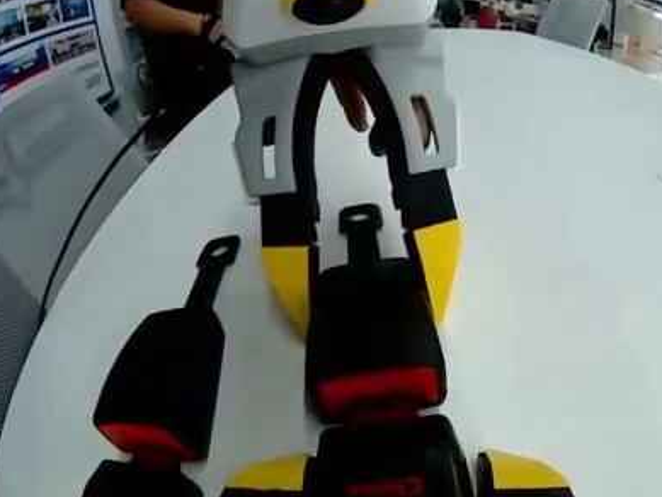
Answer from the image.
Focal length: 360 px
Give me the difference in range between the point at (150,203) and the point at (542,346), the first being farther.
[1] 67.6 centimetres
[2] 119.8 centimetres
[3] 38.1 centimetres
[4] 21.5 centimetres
4
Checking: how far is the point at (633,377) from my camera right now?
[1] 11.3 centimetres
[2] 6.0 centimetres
1
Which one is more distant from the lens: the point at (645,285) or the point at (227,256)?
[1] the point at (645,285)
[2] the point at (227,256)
2
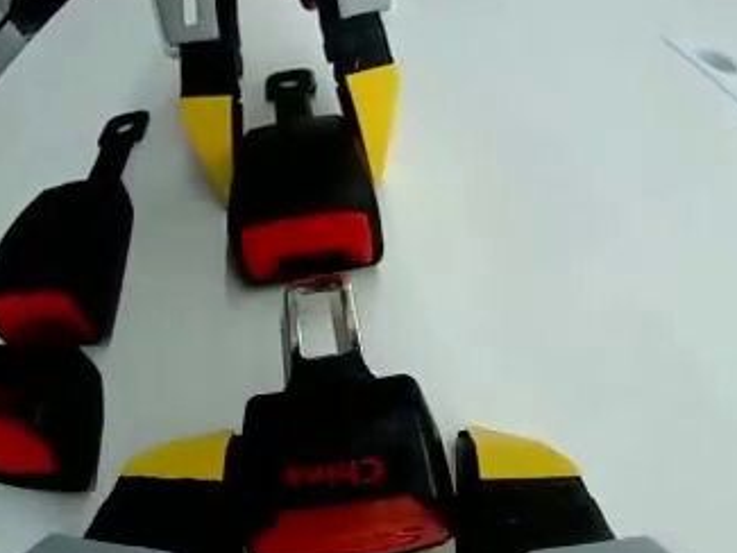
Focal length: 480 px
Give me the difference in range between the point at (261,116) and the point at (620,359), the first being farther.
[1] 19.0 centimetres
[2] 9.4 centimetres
2
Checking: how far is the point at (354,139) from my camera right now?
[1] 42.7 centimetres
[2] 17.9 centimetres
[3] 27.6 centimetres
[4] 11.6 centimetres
2
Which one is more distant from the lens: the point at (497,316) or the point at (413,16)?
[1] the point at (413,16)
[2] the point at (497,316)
1
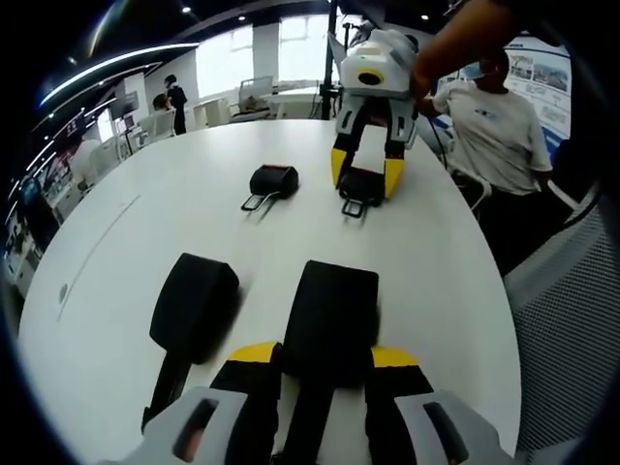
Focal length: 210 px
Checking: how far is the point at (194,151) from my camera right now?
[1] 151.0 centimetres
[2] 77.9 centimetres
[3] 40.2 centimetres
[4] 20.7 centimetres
3
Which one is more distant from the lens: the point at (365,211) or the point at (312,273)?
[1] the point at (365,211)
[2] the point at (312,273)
1
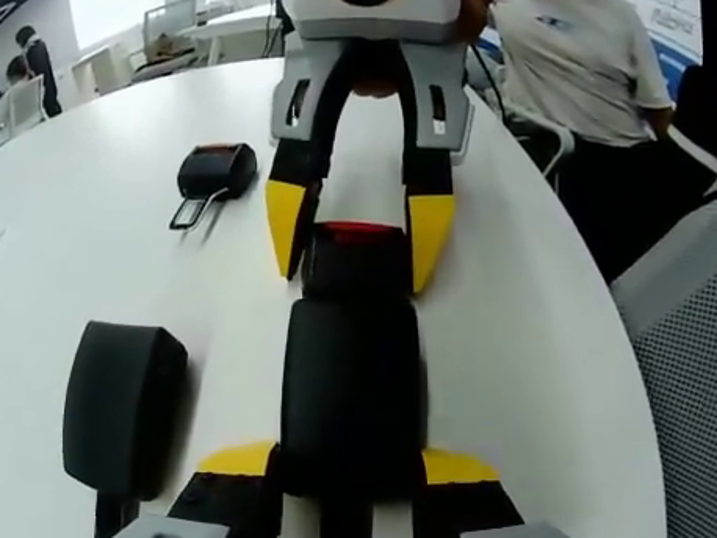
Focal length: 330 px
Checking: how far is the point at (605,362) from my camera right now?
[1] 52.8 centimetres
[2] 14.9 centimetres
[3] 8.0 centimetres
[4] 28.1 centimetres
2
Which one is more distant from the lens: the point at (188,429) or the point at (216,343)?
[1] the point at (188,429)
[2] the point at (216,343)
2
